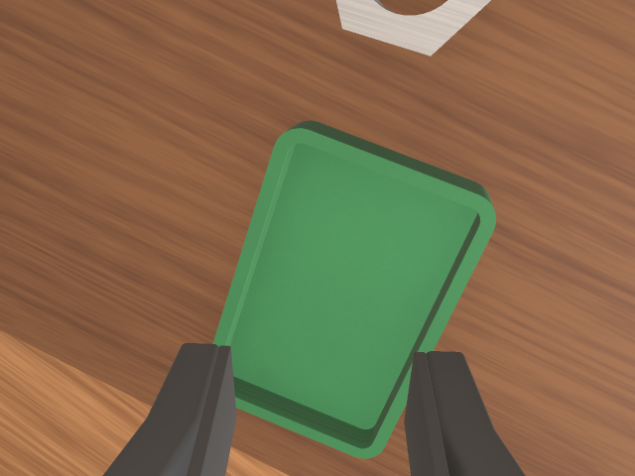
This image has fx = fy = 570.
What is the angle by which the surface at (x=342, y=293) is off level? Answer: roughly 0 deg
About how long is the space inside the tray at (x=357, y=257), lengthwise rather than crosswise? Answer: roughly 74 millimetres
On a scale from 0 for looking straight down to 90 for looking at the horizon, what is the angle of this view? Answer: roughly 23 deg
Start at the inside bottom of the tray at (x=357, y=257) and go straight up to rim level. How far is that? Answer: roughly 8 millimetres
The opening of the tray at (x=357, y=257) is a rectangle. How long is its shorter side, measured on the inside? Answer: roughly 47 millimetres
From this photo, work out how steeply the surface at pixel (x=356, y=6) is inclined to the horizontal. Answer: roughly 0 deg
